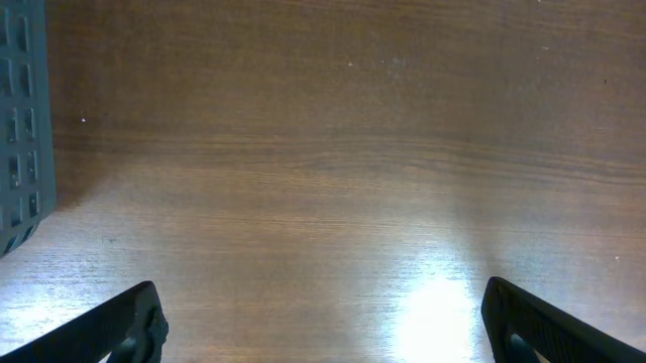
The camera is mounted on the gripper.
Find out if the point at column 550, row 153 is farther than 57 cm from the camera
No.

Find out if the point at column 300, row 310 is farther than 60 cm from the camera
No.

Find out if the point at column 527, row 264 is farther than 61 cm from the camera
No.

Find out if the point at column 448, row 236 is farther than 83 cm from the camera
No.

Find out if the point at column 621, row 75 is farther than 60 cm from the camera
No.

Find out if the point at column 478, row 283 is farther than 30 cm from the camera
Yes.

